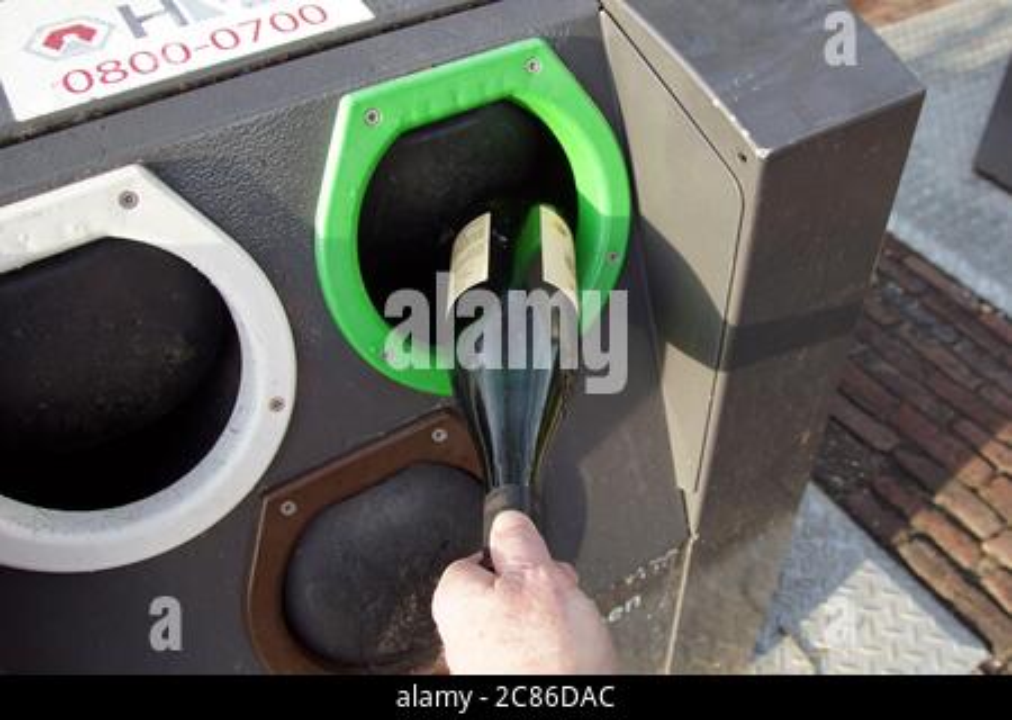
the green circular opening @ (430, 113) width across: 8.0 inches
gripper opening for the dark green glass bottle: 3.0 inches
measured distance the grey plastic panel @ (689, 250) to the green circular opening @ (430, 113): 8.0 inches
